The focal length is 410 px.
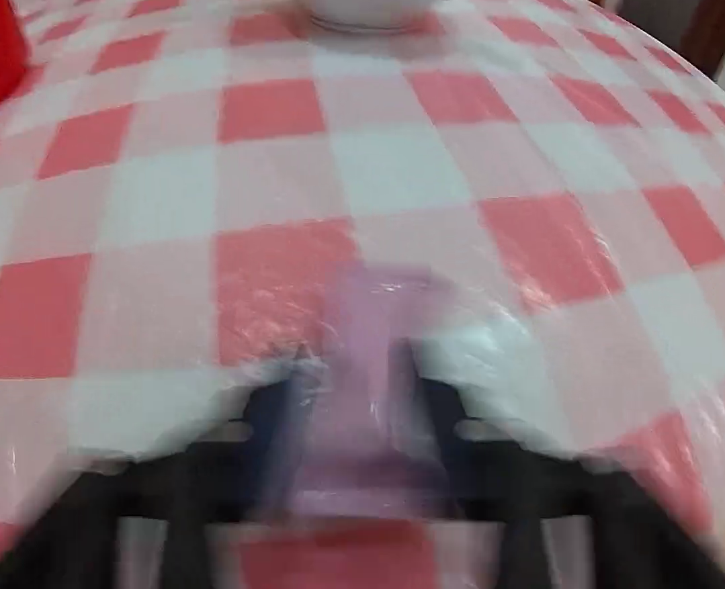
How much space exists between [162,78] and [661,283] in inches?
12.15

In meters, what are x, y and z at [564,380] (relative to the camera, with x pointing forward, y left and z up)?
(0.134, -0.072, -0.032)

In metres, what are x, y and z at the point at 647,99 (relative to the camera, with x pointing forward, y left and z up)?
(0.258, -0.241, 0.156)

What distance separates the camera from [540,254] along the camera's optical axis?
0.163m

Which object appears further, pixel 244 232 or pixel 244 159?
pixel 244 159

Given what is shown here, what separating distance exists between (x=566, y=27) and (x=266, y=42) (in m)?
0.303

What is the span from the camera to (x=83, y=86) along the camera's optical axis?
21.6 centimetres

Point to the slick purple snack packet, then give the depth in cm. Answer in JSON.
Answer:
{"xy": [381, 321], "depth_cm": 14.1}

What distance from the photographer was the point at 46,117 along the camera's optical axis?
0.197 meters

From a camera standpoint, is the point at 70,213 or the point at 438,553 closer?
the point at 438,553

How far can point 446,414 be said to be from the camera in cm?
9.2

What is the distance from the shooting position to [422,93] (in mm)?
220

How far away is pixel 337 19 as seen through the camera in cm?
24.2

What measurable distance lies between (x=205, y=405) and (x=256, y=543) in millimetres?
47

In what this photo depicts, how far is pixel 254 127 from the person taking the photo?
0.635 feet

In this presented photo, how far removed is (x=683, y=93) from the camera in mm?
284

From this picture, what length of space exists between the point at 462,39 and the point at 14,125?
34.0 cm

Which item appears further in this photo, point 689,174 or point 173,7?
point 173,7
